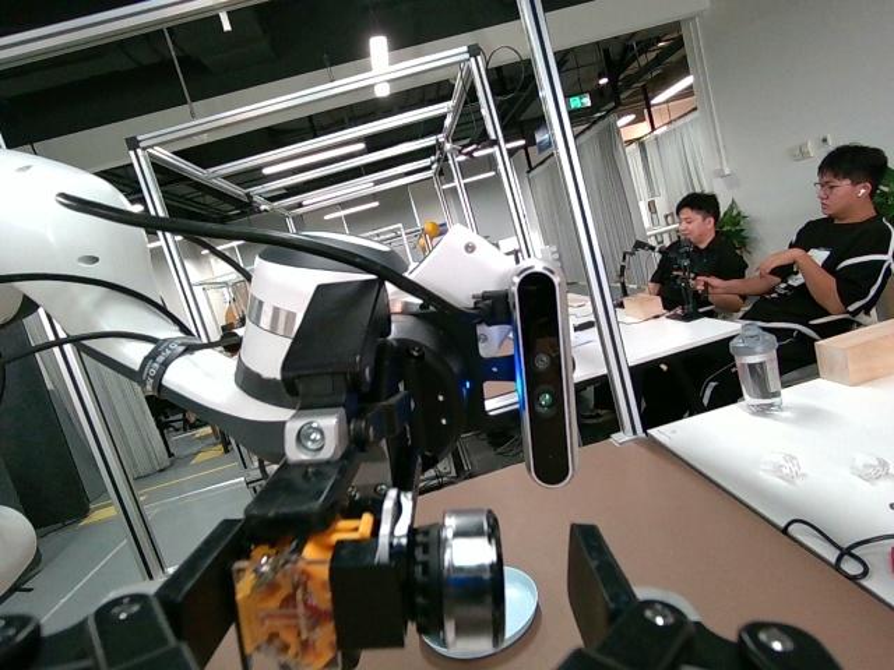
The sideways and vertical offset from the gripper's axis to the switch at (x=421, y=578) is 0.2 cm to the right and 0.6 cm down.
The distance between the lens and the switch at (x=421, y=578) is 15.1 cm.
